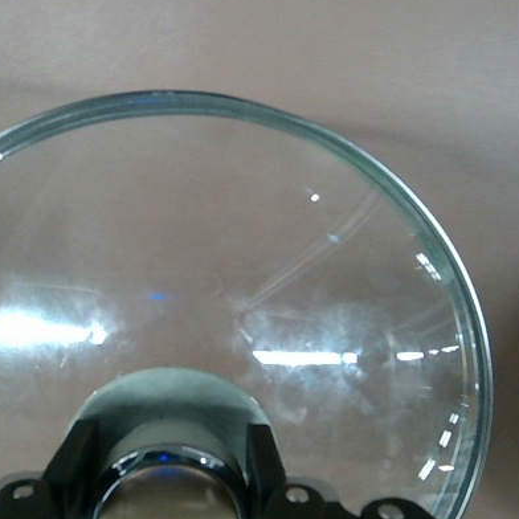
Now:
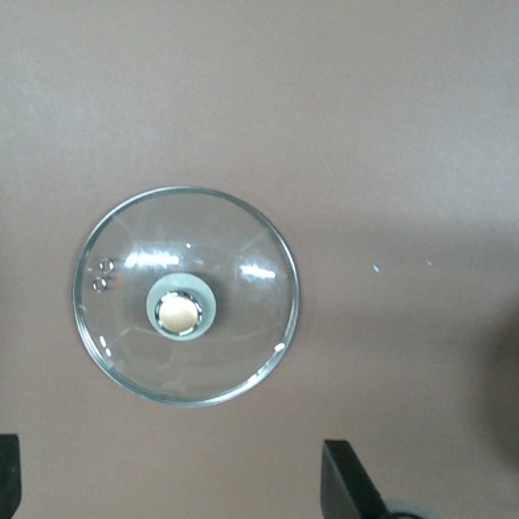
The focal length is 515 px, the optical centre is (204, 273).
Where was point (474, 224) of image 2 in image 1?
[486, 177]
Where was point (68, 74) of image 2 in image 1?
out of view
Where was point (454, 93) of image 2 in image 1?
out of view
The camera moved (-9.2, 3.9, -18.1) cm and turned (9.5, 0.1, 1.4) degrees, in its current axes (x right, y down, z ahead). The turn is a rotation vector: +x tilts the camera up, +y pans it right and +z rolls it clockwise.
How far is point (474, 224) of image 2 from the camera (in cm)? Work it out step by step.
In image 1: (486, 177)
Lens distortion: small
Without the rotation = (486, 177) rotated by (-9.5, -0.1, -1.4) degrees = (478, 257)
Disparity in y = 257 - 224 = 33 px
Pixels from centre = 257 - 273 = -16 px
Depth = (focal length * move down - pixels from centre * move ahead) / disparity = (515 * 3.9 - (-16) * (-18.1)) / 33 = (2008.5 - 289.6) / 33 = 1718.9 / 33 = 52.1 cm
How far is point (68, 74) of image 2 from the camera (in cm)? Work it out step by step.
In image 1: out of view, so can't triangulate
Depth by eye: about 51.5 cm
